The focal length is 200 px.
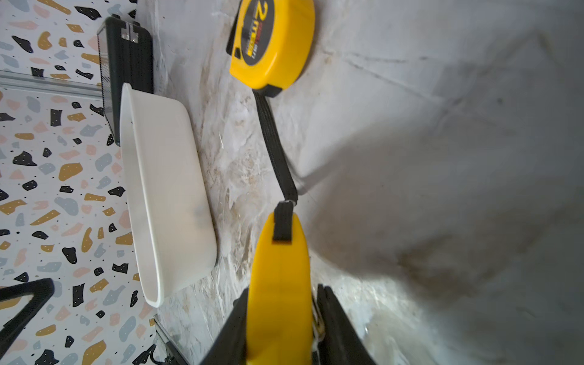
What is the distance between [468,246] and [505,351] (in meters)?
0.034

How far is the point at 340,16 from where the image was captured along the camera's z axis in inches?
4.12

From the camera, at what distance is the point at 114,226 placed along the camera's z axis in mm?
662

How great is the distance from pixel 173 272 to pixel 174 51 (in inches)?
10.96

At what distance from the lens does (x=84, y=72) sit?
621mm

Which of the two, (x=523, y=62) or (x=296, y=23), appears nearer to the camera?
(x=523, y=62)

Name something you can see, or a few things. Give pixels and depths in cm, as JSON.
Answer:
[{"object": "yellow tape measure", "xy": [280, 268], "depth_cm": 7.0}]

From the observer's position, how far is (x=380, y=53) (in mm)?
92

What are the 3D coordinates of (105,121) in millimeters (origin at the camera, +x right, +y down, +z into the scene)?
(-623, -189, 701)

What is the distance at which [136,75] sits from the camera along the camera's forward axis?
0.373 meters

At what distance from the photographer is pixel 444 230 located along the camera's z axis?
81mm

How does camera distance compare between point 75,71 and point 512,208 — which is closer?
point 512,208

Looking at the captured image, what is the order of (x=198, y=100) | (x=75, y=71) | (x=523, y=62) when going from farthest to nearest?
1. (x=75, y=71)
2. (x=198, y=100)
3. (x=523, y=62)

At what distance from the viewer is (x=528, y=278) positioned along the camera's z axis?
6.6 cm

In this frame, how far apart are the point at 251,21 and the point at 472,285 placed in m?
0.157

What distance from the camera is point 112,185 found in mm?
679

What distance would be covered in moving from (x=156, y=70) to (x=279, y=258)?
1.453 ft

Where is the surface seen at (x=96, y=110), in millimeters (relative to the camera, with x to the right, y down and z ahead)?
(-644, -221, 690)
